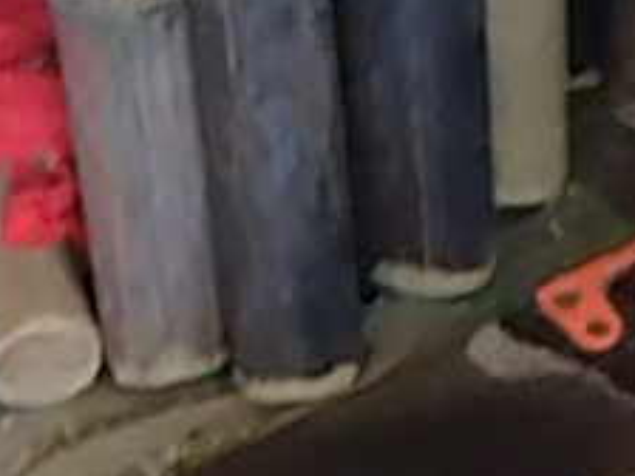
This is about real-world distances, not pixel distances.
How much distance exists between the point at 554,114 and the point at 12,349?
0.990 ft

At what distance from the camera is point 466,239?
0.804 m

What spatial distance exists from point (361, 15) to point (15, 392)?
0.248 metres

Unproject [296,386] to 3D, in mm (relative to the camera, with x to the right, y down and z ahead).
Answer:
(-10, 71, 753)

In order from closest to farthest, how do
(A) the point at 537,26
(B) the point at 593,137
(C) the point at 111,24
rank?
(C) the point at 111,24, (A) the point at 537,26, (B) the point at 593,137

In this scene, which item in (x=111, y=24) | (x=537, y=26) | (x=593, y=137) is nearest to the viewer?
(x=111, y=24)

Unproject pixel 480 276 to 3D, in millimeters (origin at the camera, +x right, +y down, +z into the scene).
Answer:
(82, 19, 789)

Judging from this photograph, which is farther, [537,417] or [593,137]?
[593,137]

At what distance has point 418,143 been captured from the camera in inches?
30.55

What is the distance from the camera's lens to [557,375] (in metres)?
0.742

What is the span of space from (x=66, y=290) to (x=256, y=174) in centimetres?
12.1

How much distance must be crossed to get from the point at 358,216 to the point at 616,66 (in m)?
0.188

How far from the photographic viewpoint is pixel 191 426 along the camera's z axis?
76.0 centimetres

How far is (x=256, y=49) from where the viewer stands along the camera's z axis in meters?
0.707

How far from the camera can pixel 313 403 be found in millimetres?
752

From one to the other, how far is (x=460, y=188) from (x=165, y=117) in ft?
0.521

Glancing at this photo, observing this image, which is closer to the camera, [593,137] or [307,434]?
[307,434]

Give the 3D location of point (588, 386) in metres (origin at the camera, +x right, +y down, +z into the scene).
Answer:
(0.126, 0.069, 0.728)

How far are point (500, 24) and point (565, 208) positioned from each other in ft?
0.394

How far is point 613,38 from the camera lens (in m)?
0.858

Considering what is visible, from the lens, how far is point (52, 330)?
767mm

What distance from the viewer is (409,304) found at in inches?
31.27

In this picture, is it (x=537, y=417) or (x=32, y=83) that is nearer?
(x=537, y=417)
